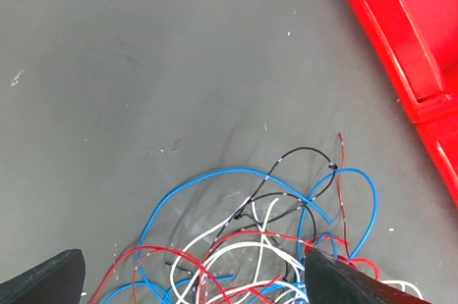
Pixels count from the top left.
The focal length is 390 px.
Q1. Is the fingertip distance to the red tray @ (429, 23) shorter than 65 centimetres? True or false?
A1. True.

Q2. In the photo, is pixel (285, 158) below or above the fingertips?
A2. Above.

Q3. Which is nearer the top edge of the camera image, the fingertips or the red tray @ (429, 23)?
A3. The red tray @ (429, 23).

